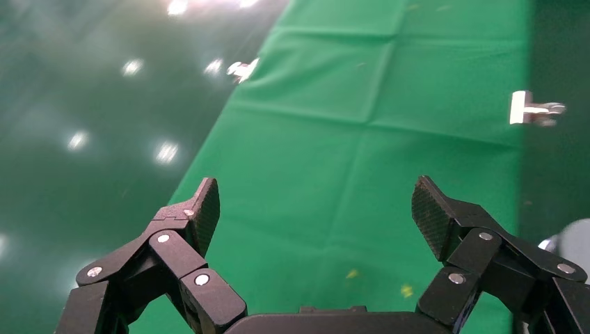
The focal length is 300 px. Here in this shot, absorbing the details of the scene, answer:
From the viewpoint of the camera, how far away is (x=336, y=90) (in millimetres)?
660

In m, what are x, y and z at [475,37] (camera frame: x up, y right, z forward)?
(0.303, 0.408, 0.681)

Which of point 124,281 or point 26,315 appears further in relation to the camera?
point 26,315

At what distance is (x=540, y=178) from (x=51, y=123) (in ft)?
3.437

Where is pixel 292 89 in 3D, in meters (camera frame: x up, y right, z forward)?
(0.182, -0.007, 0.679)

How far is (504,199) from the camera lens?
494mm

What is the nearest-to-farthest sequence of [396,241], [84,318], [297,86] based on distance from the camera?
[84,318] < [396,241] < [297,86]

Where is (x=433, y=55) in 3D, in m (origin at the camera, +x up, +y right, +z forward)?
(0.258, 0.309, 0.673)

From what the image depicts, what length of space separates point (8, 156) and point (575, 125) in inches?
46.92

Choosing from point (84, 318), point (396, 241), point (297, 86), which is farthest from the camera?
point (297, 86)

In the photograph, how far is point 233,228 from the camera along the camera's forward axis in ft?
1.740

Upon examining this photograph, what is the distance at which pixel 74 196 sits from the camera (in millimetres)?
620

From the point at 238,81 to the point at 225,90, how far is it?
1.44 inches

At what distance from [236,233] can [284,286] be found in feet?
0.404

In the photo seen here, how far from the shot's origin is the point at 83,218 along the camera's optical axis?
58.9 centimetres

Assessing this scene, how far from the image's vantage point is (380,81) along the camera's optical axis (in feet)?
2.155

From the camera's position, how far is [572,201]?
0.479 m

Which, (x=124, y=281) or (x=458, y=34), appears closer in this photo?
(x=124, y=281)

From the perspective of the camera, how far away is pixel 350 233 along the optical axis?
501 mm

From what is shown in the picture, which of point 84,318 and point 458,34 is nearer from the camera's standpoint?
point 84,318

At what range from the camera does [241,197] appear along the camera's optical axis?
1.832ft

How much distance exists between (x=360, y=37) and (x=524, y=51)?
352 mm

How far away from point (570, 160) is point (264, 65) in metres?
0.632
